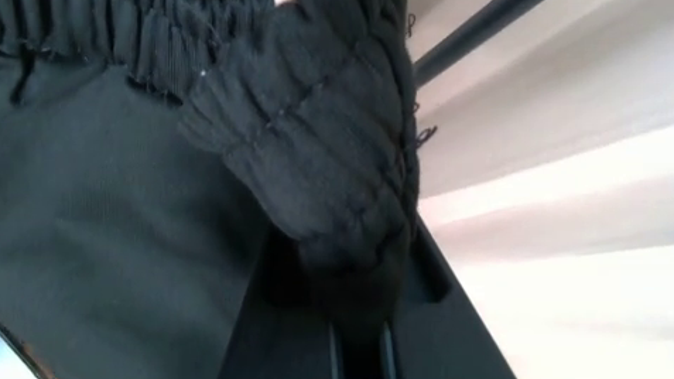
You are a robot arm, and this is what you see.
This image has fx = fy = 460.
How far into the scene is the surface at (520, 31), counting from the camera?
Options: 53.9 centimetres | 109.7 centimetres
53.9 centimetres
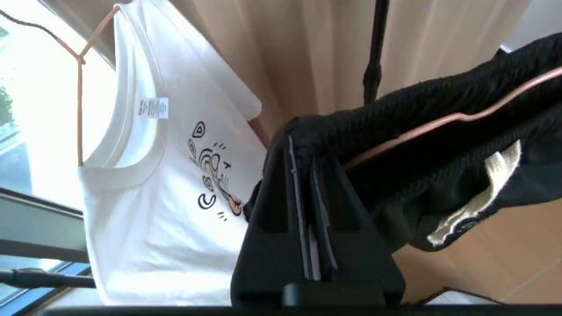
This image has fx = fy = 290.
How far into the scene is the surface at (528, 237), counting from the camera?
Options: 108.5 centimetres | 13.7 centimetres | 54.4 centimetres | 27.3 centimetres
108.5 centimetres
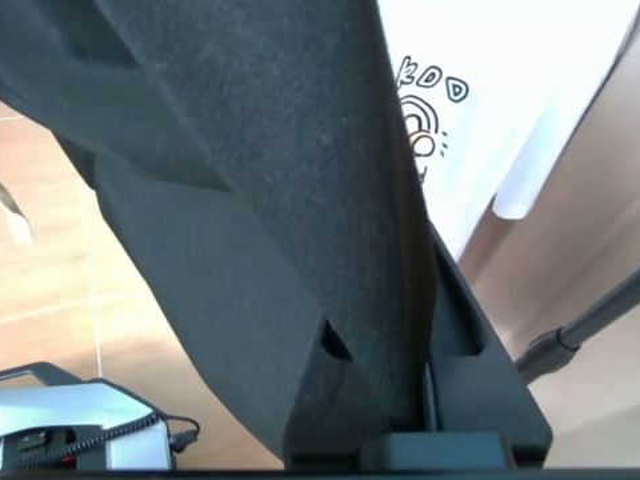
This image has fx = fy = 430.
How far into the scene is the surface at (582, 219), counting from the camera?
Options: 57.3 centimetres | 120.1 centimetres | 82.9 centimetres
57.3 centimetres
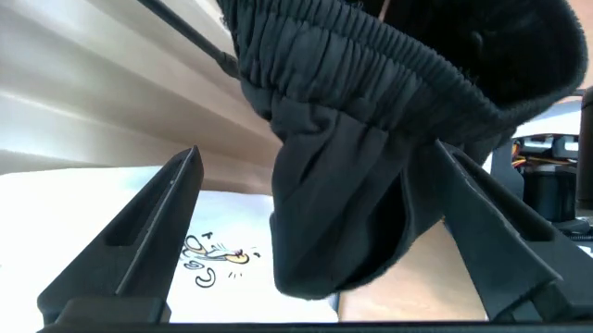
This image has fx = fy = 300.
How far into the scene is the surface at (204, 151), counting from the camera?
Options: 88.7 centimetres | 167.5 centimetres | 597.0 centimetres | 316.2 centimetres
88.7 centimetres
